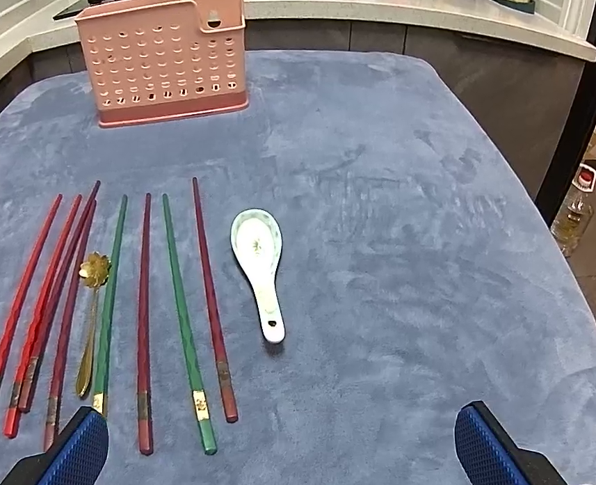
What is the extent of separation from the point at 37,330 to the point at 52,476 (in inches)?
9.62

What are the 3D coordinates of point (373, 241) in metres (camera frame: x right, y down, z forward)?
(0.060, -0.002, 0.344)

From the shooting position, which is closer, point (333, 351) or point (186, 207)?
point (333, 351)

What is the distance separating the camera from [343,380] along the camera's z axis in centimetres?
25.6

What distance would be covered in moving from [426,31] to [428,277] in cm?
72.2

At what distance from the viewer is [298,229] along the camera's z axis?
35.2cm

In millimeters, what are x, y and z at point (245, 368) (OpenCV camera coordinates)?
(-33, 79, 261)

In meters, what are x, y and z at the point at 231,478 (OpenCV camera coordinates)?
(-0.036, 0.128, 0.209)

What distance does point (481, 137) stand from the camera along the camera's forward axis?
485mm

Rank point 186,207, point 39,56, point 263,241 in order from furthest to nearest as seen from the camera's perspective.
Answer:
point 39,56
point 186,207
point 263,241

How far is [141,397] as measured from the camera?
0.781 ft

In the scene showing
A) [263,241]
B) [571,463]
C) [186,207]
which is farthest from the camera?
[186,207]

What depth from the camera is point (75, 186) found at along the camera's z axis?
395 mm

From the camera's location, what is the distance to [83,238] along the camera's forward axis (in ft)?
1.11

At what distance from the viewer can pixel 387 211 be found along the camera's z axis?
0.37 m

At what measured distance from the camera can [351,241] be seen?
0.34 metres

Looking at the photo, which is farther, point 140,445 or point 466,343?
point 466,343

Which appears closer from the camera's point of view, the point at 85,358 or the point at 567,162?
the point at 85,358

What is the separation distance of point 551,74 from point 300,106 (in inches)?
30.92

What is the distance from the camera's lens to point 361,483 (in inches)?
8.18

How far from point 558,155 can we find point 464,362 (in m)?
1.09

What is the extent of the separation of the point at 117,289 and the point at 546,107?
1101 mm

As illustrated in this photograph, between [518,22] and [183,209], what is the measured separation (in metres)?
0.93
